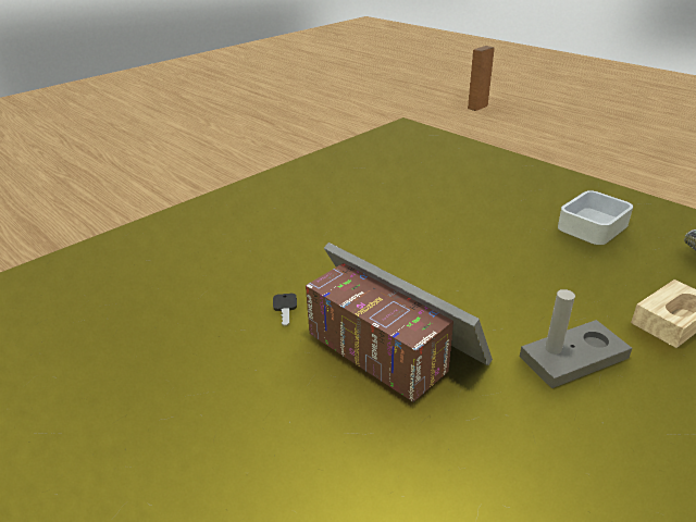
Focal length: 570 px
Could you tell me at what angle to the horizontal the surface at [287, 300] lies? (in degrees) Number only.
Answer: 1
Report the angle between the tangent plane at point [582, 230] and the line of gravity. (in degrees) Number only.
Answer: 0
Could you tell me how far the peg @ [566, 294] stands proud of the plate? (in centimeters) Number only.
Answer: 6.2
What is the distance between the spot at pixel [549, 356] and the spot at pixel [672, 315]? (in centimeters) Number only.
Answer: 13.2
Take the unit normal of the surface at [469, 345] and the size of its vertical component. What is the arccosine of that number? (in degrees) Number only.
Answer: 63
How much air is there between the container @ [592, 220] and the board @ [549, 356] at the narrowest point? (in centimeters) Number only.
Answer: 16.5
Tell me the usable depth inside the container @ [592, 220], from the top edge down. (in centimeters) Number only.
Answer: 2.4
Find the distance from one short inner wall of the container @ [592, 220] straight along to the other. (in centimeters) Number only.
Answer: 7.0
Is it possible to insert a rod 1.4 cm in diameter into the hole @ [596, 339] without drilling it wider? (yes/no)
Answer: Yes
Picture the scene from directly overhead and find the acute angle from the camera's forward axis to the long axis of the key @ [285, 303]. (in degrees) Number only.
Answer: 5
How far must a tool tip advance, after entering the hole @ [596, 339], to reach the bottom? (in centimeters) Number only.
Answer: 0.7
